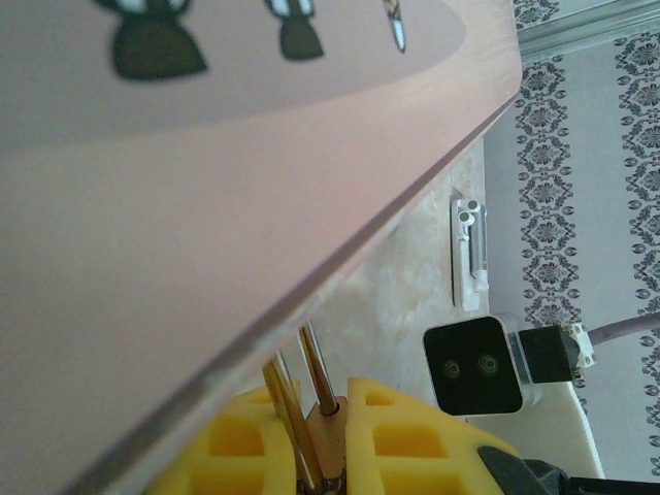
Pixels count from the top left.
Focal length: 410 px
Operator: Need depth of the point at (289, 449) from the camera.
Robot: 0.062 metres.
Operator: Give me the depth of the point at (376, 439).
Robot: 0.067 metres.
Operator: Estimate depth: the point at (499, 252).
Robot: 0.615 metres.
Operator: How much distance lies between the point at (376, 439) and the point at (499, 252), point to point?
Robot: 0.608 metres.
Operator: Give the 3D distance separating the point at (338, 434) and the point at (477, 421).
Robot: 0.123 metres.
